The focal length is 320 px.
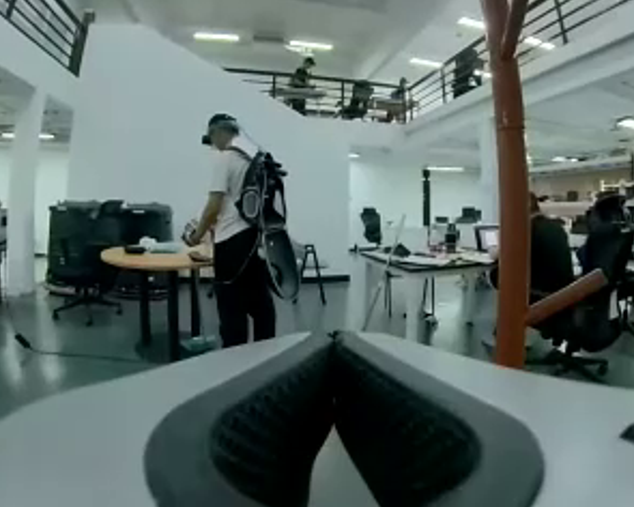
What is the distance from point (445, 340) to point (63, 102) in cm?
527.6

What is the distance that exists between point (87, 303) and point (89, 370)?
151.2 centimetres

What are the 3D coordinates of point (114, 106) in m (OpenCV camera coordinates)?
(-2.799, -1.875, 3.734)

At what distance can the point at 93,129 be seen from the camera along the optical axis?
12.154 feet

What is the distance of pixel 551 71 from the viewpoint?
9.334ft

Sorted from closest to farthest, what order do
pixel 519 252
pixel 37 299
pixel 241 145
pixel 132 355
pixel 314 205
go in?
pixel 519 252 < pixel 241 145 < pixel 132 355 < pixel 37 299 < pixel 314 205

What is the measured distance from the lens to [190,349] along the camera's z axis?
8.181ft

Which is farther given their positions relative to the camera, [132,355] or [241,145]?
[132,355]

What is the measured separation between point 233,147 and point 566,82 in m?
3.653

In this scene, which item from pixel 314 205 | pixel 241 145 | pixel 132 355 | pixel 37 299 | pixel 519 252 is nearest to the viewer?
pixel 519 252

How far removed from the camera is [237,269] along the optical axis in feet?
6.534

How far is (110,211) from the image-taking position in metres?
3.309

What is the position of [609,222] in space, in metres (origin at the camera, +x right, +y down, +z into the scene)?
(1.604, -0.089, 1.424)

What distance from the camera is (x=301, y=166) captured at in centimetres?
462.6

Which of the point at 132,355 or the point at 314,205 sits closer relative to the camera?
the point at 132,355

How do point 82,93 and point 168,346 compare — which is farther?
point 82,93

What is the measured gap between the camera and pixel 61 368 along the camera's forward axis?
2.016m

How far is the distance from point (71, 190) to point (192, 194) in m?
1.649

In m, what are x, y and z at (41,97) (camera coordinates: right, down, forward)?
(-3.368, -1.677, 2.959)

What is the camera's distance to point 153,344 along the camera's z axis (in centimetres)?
261.0

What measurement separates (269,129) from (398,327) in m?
3.167

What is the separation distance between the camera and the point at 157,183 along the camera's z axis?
4.005 meters

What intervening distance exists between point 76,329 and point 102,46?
3.851 metres
